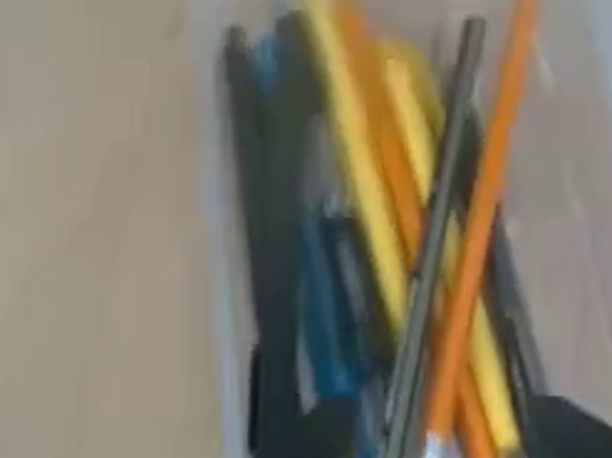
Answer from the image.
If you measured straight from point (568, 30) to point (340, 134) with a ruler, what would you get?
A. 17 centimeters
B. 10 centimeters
B
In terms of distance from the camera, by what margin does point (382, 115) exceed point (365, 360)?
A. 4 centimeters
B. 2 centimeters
A
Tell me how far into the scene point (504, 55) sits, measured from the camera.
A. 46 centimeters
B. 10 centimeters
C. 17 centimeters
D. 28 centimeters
D
